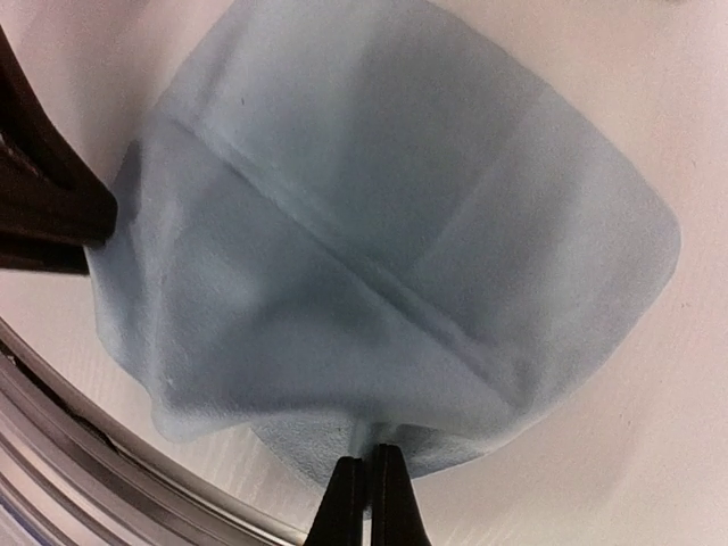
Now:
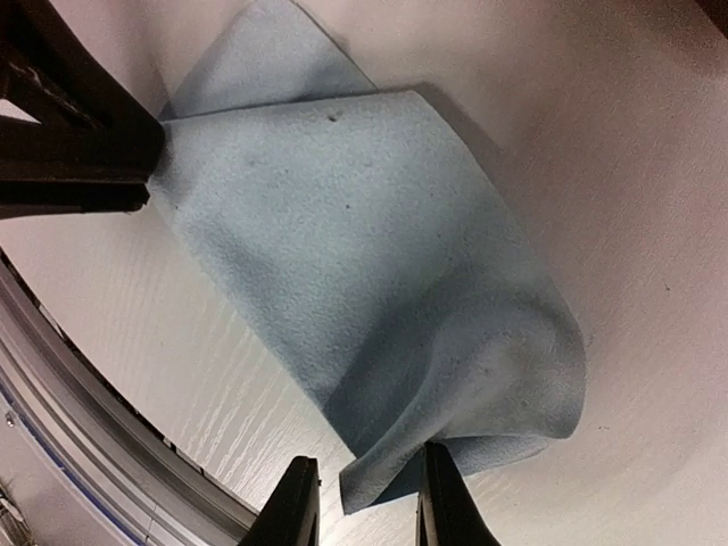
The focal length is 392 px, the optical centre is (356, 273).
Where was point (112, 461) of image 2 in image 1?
[123, 524]
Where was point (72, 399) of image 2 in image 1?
[62, 456]
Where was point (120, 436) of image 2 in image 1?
[127, 494]
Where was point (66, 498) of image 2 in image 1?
out of view
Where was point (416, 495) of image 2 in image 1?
on the gripper
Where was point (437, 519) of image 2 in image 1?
on the gripper
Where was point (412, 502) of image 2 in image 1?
on the gripper
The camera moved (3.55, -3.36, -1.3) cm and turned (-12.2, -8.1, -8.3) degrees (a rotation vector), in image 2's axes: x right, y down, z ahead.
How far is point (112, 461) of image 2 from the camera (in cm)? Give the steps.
Same point in image 1: (123, 524)
Lens distortion: too large to triangulate
Estimated depth ≈ 14.2 cm
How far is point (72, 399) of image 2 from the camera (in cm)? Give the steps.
Same point in image 1: (62, 456)
Lens distortion: too large to triangulate
Estimated depth ≈ 15.2 cm
